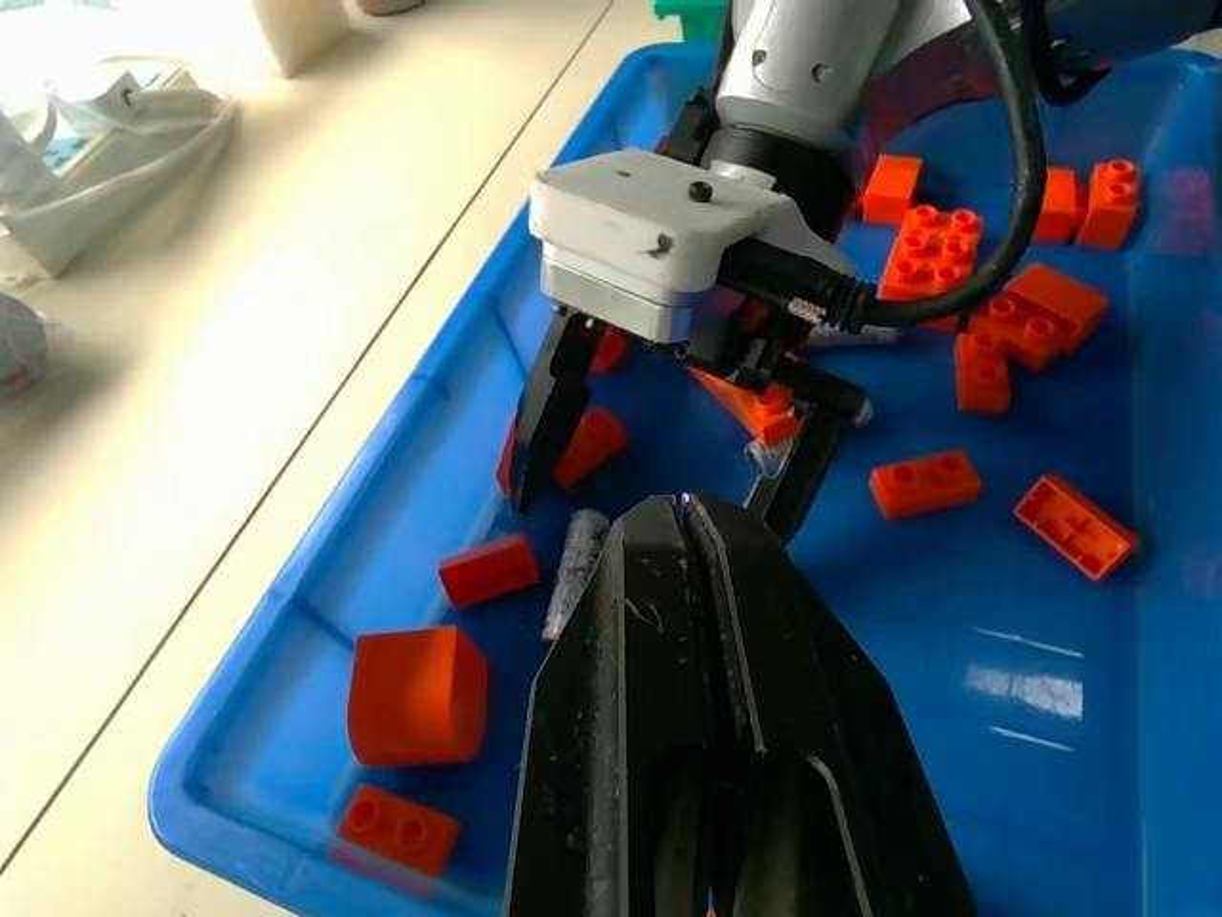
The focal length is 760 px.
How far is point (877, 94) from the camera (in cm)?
19.5
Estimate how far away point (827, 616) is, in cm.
6.8
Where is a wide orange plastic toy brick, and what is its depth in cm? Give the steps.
Location: (417, 696)
Edge pixels: (350, 697), (485, 697)
Size in pixels = 485 - 350 = 135 px
True size ≈ 3.7 cm
Depth = focal length · true size / size in pixels = 760 · 3.7 / 135 = 20.8 cm
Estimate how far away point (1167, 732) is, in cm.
17.6
